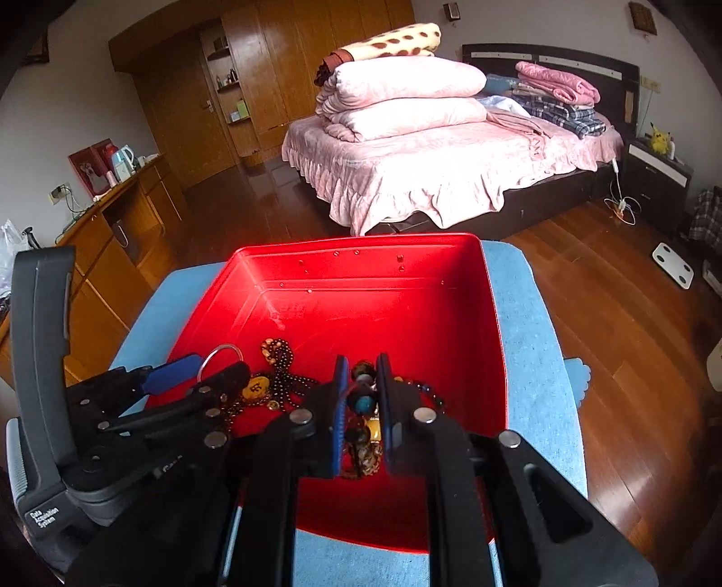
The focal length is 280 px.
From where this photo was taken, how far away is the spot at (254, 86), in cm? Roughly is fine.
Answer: Approximately 218 centimeters
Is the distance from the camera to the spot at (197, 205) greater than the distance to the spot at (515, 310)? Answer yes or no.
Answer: Yes
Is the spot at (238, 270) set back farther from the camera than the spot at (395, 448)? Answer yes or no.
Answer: Yes
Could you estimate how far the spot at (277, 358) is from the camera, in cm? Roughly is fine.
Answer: Approximately 23 centimeters
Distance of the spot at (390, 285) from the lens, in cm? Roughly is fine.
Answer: Approximately 28 centimeters
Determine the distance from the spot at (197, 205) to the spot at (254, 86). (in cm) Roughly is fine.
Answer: Approximately 144 centimeters
